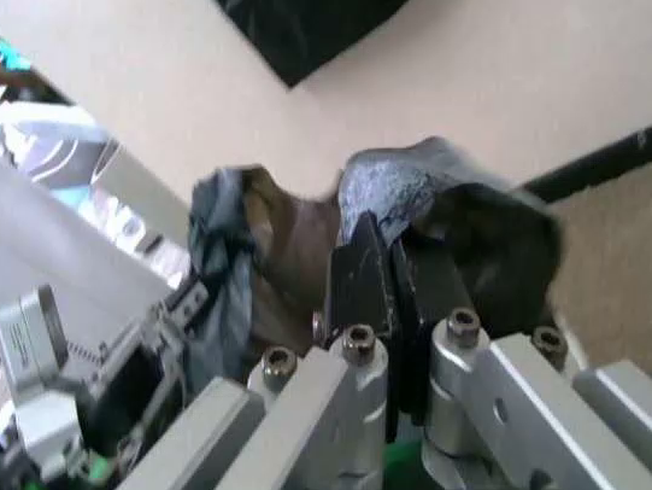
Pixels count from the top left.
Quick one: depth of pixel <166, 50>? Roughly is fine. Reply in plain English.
Looks like 62 cm.

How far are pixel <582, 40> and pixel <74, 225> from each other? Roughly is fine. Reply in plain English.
Approximately 134 cm.

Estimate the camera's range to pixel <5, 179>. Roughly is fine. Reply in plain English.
About 110 cm.

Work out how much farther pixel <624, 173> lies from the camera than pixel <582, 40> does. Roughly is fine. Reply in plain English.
Pixel <624, 173> is farther by 10 cm.

